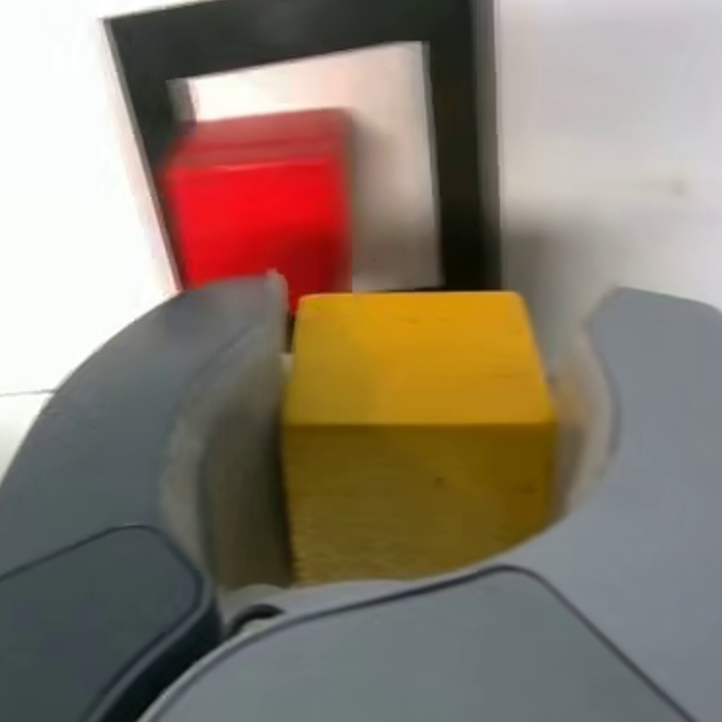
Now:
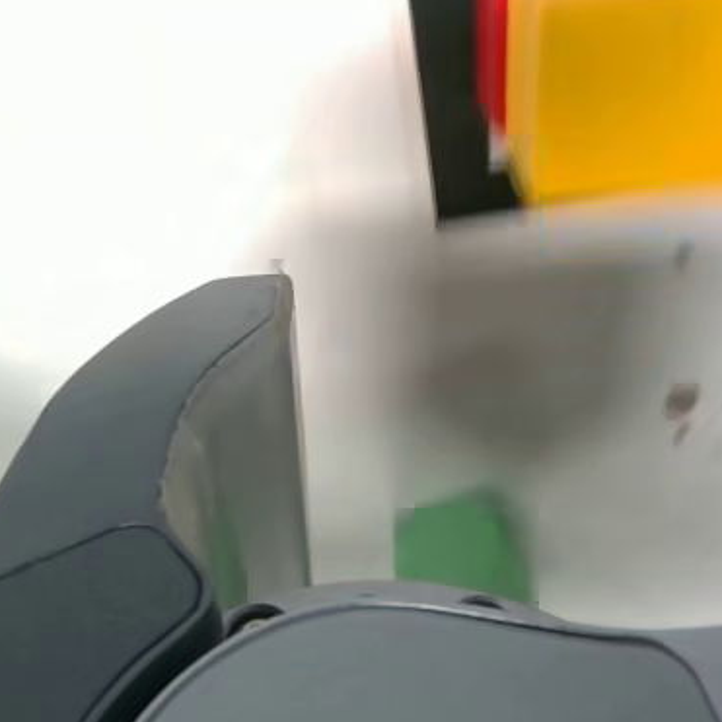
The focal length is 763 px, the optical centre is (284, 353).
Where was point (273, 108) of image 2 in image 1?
[31, 253]
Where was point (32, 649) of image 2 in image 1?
on the gripper
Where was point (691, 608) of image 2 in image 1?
hidden
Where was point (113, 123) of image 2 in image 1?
out of view
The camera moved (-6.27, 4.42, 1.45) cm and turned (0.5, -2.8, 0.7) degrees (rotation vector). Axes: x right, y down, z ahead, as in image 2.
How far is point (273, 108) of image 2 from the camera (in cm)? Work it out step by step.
Same point in image 1: (31, 253)
Lens distortion: small
Corrected for the turn = (31, 253) rotated by (-0.5, 2.8, -0.7) degrees = (71, 264)
Shift in x = 71 - 273 = -202 px
Pixels from centre = 71 - 284 = -213 px
Depth = (focal length × move right - pixels from centre × move ahead) / shift = (763 × (-6.27) - (-213) × 1.45) / (-202) = (-4784.01 - (-308.85)) / (-202) = -4475.16 / (-202) = 22.2 cm
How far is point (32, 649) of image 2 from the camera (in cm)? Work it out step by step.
Same point in image 1: it moves with the camera, so can't triangulate
Depth ≈ 6.5 cm
